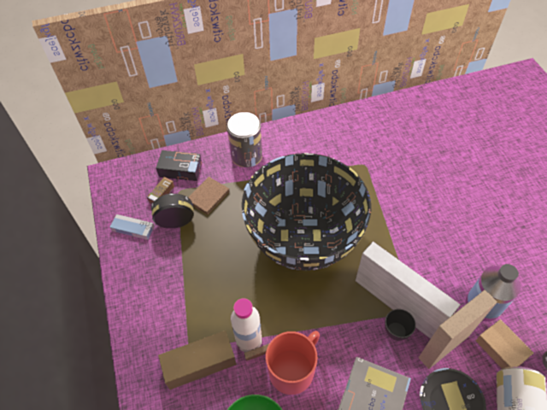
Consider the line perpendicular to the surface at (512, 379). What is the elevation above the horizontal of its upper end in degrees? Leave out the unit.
50
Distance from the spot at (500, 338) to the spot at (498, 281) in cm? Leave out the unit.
11.4
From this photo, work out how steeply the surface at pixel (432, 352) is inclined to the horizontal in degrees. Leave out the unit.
90
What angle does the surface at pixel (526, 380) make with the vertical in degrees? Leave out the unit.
82
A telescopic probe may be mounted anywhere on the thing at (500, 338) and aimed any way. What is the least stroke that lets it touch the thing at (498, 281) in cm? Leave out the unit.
0.8
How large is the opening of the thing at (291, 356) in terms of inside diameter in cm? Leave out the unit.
8.0
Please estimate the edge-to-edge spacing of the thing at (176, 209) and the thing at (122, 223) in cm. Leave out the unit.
1.2
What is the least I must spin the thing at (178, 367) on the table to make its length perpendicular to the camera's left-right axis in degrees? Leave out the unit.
71
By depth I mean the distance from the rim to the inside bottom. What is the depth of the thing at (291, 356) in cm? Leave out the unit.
8.3
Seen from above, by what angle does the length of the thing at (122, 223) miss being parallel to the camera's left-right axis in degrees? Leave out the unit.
16
